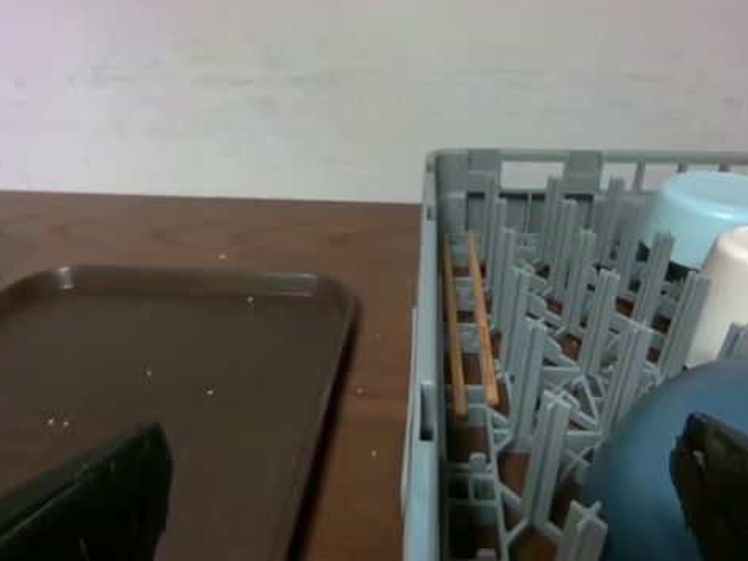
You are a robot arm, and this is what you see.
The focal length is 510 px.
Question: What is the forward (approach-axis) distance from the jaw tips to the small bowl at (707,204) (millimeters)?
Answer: 304 mm.

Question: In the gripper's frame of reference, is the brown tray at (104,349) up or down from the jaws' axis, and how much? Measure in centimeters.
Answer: 13.5 cm down.

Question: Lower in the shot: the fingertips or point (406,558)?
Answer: Point (406,558).

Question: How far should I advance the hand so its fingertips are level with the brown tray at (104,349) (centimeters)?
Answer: 24.7 cm.

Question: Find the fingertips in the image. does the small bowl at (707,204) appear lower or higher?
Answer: Higher.

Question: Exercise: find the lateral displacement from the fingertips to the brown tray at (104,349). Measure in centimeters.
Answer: 23.1 cm left.

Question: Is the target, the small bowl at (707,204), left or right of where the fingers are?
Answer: Right.

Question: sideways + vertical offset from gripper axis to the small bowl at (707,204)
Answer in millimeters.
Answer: 221 mm right, then 40 mm down.

